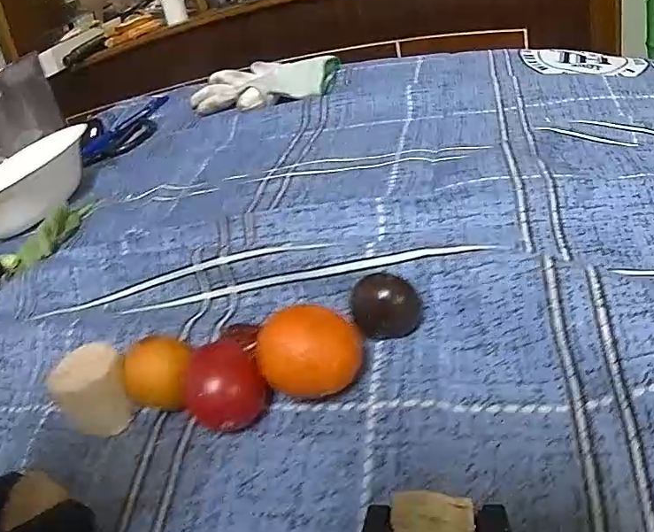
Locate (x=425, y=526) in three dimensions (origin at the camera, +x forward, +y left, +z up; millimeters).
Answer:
(101, -19, -53)

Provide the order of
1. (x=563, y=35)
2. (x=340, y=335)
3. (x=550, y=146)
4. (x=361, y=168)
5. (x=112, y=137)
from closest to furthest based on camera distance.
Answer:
(x=340, y=335)
(x=550, y=146)
(x=361, y=168)
(x=112, y=137)
(x=563, y=35)

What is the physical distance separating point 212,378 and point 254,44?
2.684ft

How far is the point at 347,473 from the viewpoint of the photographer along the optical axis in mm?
161

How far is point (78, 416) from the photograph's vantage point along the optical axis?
20.0 cm

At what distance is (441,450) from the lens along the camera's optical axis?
0.158 meters

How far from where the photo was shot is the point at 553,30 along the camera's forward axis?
2.490ft

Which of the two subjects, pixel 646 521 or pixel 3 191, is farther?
pixel 3 191

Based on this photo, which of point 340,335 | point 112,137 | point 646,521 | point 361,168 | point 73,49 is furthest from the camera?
point 73,49

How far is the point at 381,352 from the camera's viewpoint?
0.666 feet

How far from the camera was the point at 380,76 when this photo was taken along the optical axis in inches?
19.85

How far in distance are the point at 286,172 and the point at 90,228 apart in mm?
152

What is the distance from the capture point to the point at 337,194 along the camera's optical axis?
0.326 m

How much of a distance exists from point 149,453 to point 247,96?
0.396 meters

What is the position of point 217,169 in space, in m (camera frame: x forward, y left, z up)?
(0.411, 0.085, 0.076)

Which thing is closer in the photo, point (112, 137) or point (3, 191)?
point (3, 191)

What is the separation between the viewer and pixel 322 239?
26.6cm

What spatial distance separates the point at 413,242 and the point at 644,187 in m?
0.124

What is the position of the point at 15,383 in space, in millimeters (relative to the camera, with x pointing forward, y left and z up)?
(250, 167, -51)

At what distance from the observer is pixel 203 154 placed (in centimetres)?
45.0

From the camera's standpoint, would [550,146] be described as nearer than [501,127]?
Yes

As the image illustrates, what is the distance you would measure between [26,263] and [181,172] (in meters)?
0.140

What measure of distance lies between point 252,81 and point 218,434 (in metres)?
0.431
